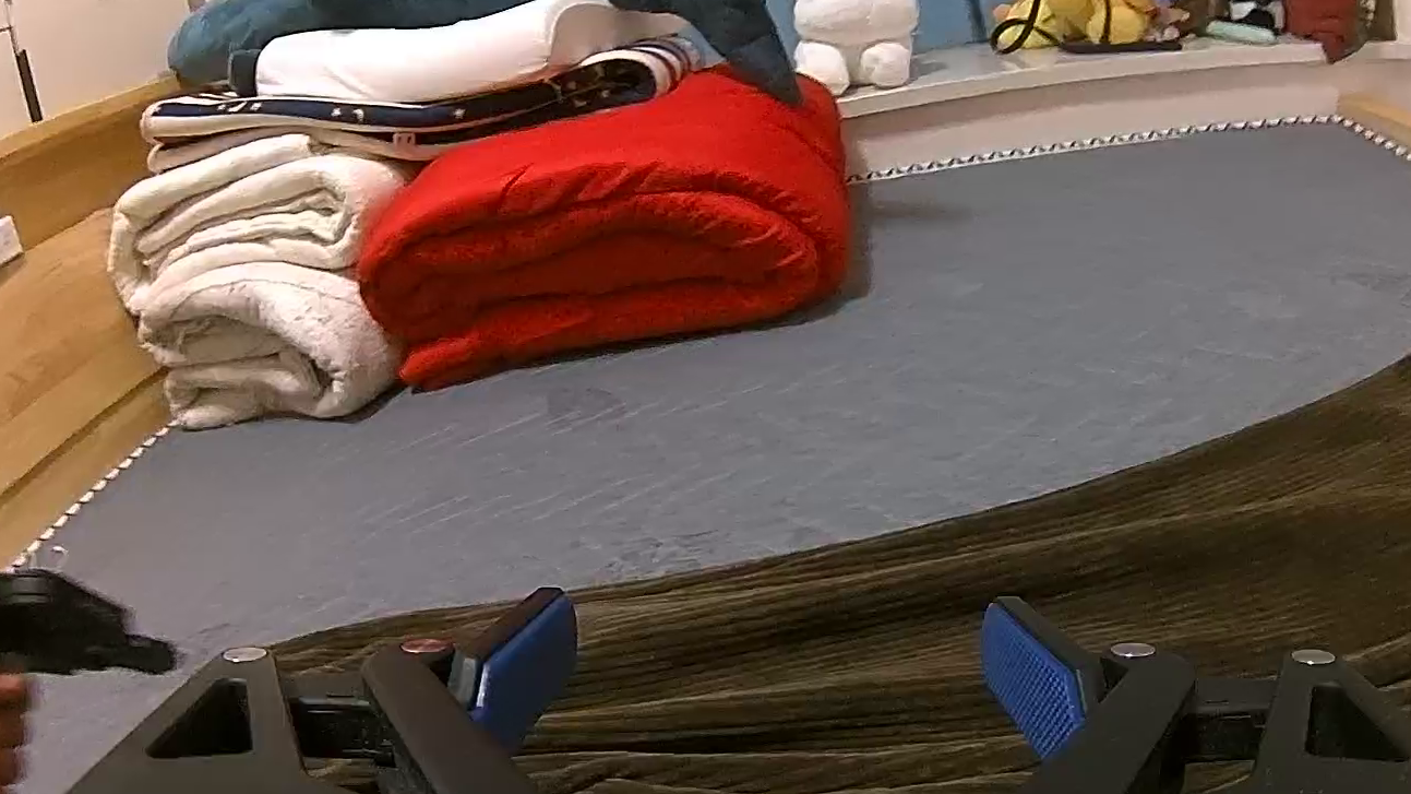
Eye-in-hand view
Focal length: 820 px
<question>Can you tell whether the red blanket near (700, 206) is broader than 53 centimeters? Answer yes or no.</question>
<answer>no</answer>
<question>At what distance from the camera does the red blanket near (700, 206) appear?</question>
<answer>Estimated at 83.4 centimeters.</answer>
